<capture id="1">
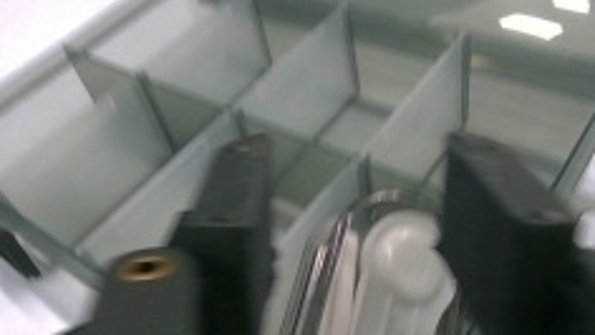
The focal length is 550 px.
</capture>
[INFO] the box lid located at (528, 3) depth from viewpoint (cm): 25.7
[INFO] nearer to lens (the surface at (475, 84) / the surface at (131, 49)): surface at (475, 84)
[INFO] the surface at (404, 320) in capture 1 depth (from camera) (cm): 12.5
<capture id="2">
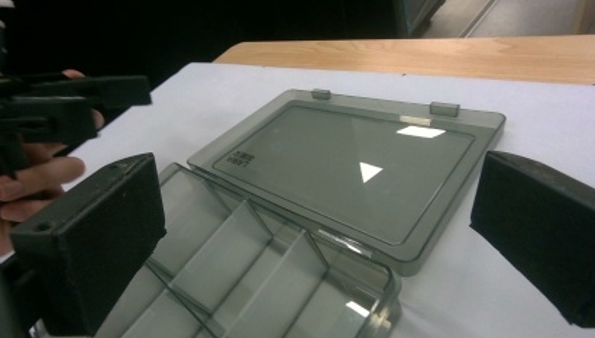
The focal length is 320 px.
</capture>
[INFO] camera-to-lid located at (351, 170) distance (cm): 23.5
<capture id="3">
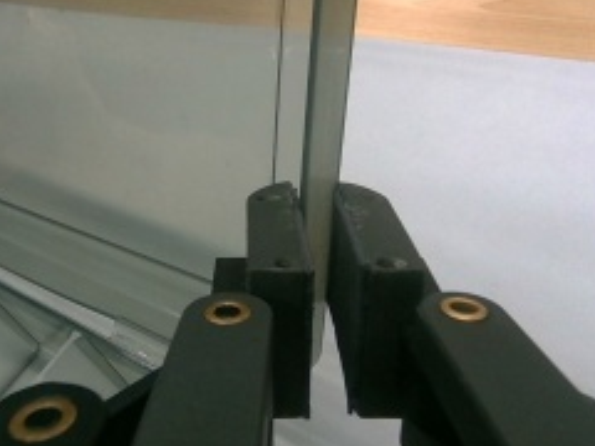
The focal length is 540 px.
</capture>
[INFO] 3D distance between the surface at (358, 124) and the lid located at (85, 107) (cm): 11.2
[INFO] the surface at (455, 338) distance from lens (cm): 6.5
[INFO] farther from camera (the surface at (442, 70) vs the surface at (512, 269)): surface at (442, 70)
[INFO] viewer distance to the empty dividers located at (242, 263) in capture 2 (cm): 19.9
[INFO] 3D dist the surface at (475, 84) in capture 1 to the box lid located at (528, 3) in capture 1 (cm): 9.6
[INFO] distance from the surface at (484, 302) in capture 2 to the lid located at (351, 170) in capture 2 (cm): 11.8
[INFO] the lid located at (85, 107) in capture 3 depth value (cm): 14.2
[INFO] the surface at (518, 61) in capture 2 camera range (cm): 28.3
